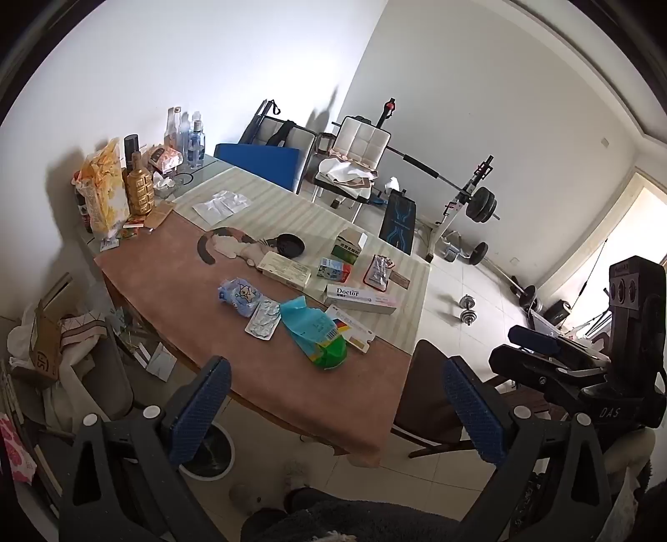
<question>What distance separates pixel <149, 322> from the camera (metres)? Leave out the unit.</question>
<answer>0.487</answer>
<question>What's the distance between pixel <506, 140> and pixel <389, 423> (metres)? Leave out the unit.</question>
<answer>2.565</answer>
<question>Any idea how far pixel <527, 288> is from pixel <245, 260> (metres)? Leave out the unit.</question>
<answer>3.213</answer>
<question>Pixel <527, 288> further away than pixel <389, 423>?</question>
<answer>Yes.</answer>
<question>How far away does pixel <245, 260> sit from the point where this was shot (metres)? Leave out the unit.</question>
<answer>0.690</answer>
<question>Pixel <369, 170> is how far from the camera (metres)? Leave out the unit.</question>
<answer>1.873</answer>
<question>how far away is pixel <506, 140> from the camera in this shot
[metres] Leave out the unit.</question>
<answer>1.765</answer>
